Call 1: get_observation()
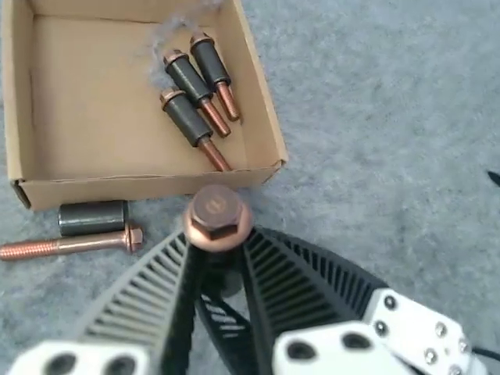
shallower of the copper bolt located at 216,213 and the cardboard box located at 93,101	The copper bolt.
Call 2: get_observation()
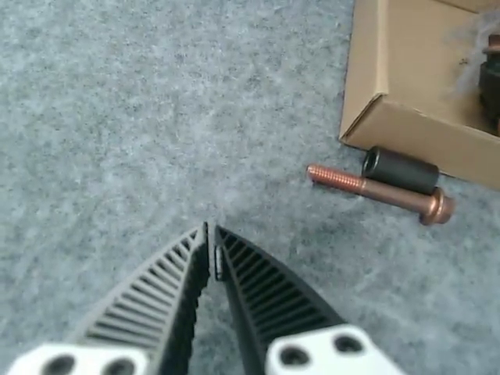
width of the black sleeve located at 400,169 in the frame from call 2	1.8 centimeters.
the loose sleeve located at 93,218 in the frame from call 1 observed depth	19.9 centimeters.
